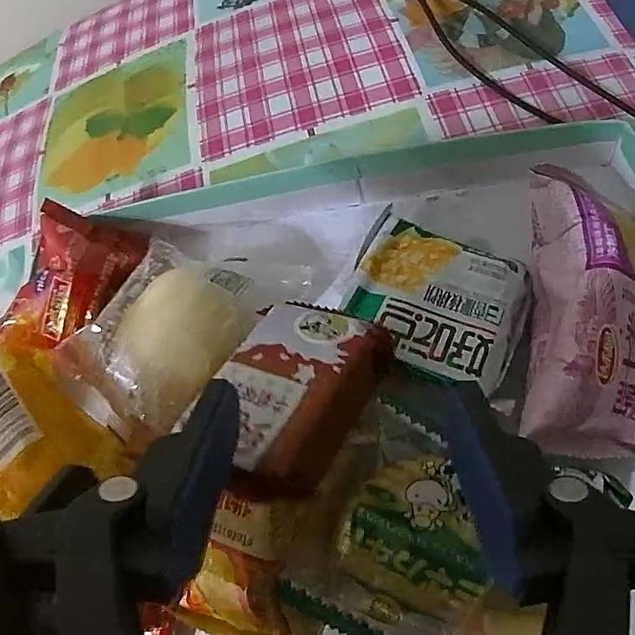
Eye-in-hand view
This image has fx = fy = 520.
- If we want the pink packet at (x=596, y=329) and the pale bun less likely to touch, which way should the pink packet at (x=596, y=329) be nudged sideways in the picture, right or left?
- right
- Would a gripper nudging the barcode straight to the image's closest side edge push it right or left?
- left
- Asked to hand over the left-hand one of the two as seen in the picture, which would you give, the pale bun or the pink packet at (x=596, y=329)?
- the pale bun
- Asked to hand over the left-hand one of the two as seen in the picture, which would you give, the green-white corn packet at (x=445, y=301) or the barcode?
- the barcode
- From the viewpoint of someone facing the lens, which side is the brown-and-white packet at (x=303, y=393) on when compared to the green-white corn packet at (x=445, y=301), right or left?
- right
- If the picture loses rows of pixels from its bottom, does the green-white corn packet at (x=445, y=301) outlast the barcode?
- yes
